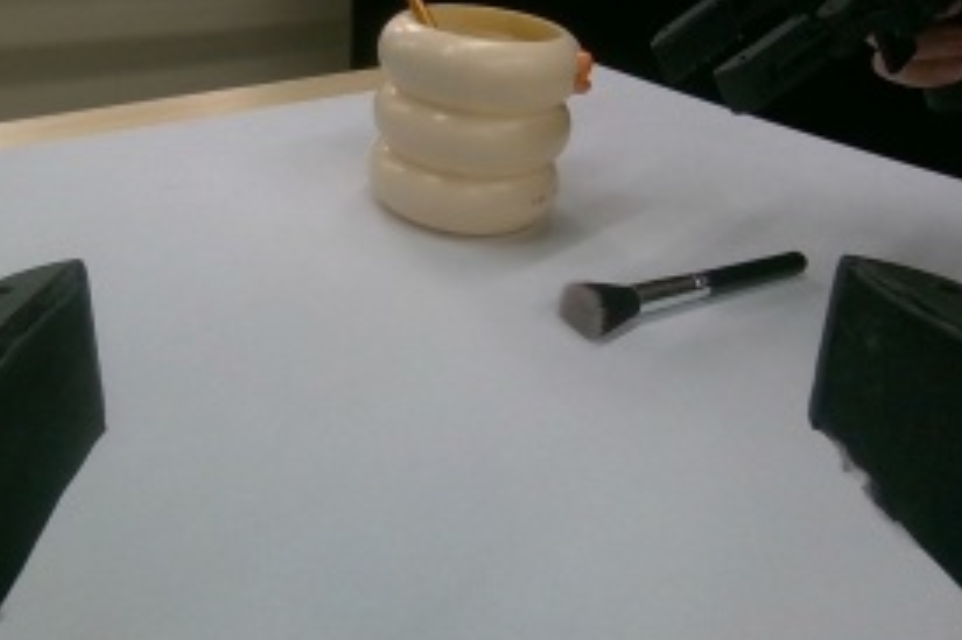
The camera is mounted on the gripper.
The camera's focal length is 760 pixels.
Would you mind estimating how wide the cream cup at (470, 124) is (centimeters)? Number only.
9.5
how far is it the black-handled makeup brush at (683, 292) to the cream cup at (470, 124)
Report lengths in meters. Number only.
0.123
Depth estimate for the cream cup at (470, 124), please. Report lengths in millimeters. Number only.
357
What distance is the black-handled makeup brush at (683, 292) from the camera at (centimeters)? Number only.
34.1
